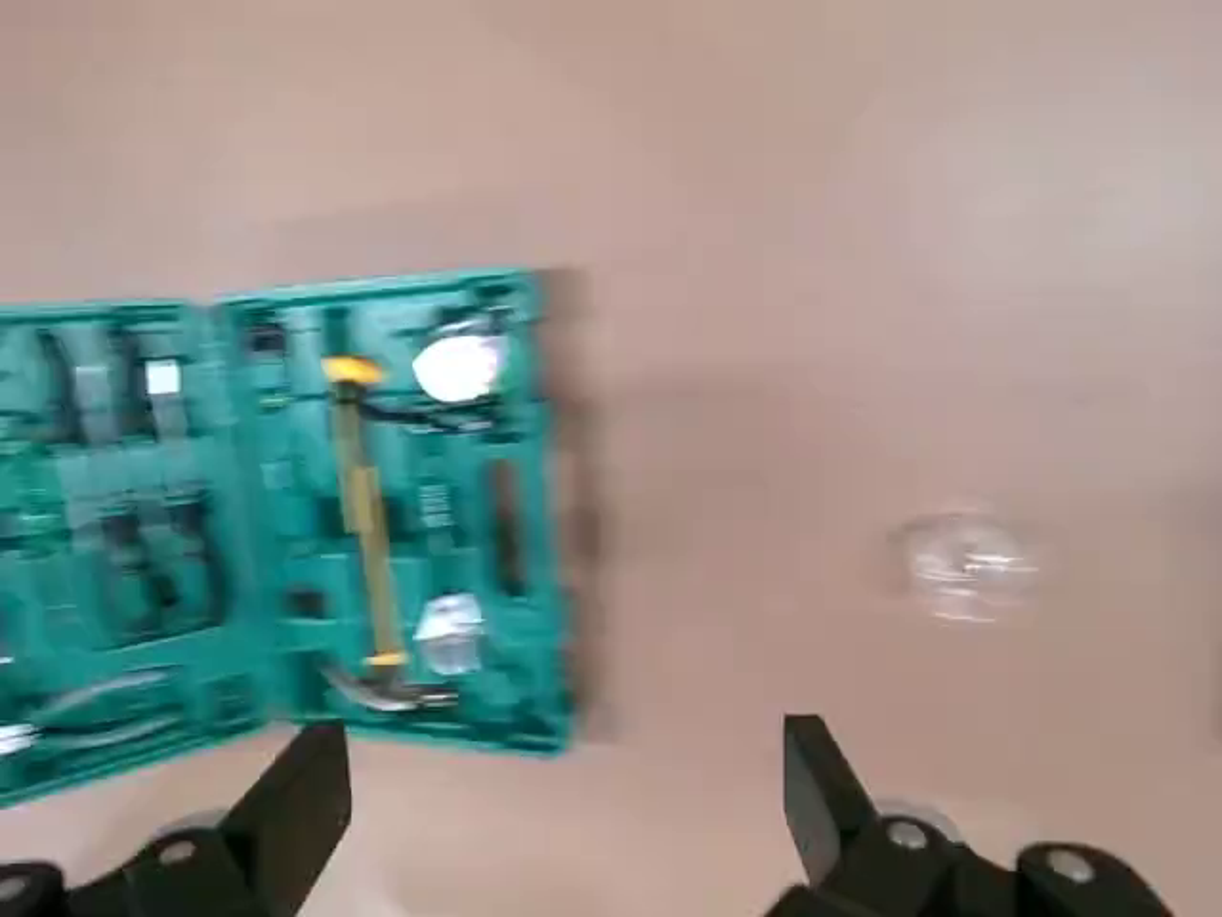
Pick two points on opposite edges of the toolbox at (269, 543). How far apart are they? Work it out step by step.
Actual size ≈ 32.8 cm
Opposite edges: (250, 294), (283, 717)
Apparent size = √((283 − 250)² + (717 − 294)²) = 424 px
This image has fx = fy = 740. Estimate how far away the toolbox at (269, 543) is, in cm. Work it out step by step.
Distance = focal length × actual size / apparent size = 740 × 32.8 / 424 = 57.2 cm
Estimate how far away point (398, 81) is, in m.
0.511
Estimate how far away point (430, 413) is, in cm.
50.8
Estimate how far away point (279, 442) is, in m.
0.546
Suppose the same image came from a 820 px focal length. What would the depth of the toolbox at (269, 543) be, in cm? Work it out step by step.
Distance = focal length × actual size / apparent size = 820 × 32.8 / 424 = 63.4 cm
